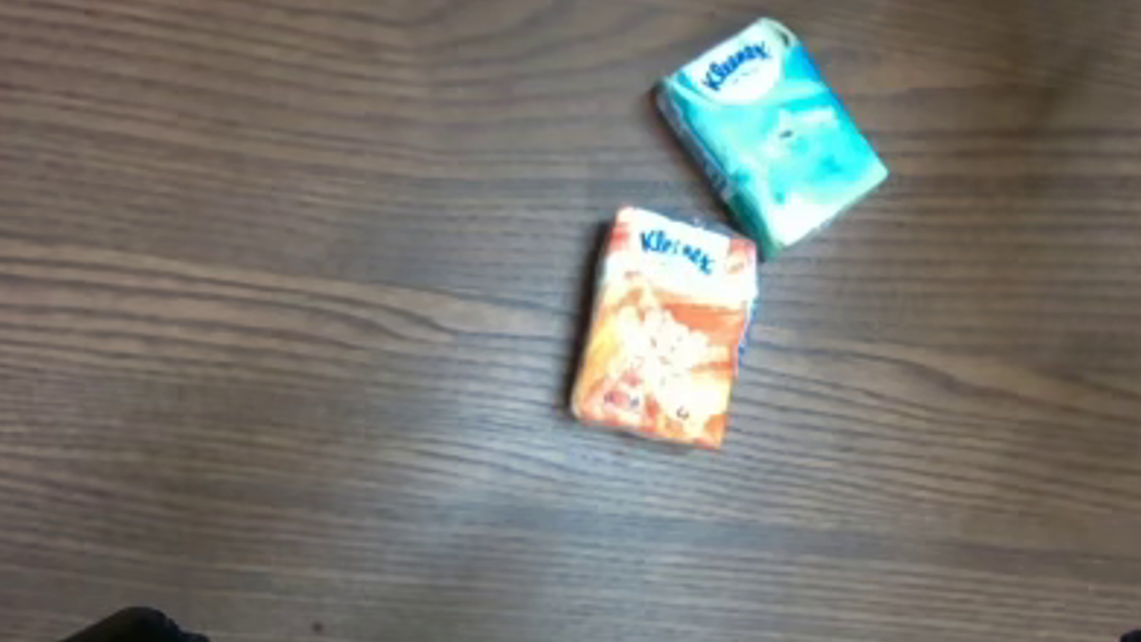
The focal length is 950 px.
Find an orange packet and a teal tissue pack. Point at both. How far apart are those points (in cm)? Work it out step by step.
Orange packet: pixel (675, 299), depth ≈ 31.9 cm
Teal tissue pack: pixel (751, 109), depth ≈ 33.8 cm
Gap across the image ≈ 7.4 cm
Depth gap = 33.8 - 31.9 = 1.9 cm
Distance = √(gap across the image² + depth gap²) = √(7.4² + 1.9²) = 7.6 cm
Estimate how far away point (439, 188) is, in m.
0.337
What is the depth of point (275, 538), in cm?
31.1
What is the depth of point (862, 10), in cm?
38.4
